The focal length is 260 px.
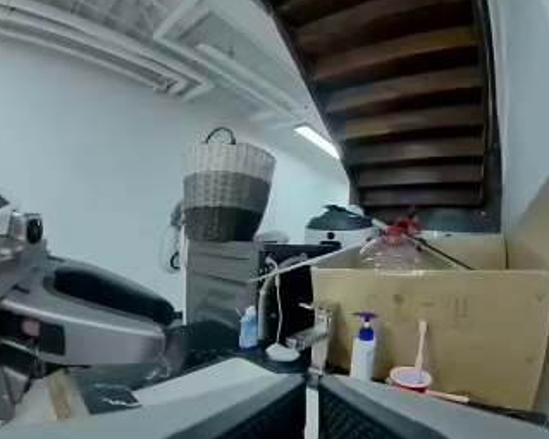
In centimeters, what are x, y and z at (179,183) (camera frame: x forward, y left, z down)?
(254.8, 92.8, -36.0)

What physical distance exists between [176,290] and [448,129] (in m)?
2.771

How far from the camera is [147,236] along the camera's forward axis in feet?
7.677

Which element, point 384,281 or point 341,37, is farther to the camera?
point 341,37

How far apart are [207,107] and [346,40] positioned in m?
1.649

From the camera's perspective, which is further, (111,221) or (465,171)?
(111,221)

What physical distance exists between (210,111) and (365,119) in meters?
1.642

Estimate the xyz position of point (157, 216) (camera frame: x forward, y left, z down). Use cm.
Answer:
(240.8, 109.9, -4.4)

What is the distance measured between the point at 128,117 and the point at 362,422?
8.846ft

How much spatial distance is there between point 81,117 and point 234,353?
2.306 metres

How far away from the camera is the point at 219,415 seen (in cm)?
6.3

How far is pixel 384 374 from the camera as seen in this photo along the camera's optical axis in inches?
19.01

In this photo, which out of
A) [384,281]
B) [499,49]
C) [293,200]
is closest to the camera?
[384,281]

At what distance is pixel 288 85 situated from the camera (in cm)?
255.4

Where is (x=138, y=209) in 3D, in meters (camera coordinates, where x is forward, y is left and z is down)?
(2.284, 1.226, -0.107)

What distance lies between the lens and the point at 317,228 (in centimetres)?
174.1

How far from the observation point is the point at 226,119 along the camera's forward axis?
2.866 m

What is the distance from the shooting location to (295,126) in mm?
3052

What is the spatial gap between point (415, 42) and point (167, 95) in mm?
2170

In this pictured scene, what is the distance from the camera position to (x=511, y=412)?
292 millimetres

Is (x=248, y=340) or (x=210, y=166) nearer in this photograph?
(x=248, y=340)

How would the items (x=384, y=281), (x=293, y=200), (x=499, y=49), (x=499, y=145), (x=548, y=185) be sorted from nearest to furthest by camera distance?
(x=384, y=281)
(x=548, y=185)
(x=499, y=49)
(x=499, y=145)
(x=293, y=200)

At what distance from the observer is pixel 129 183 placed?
2228 millimetres
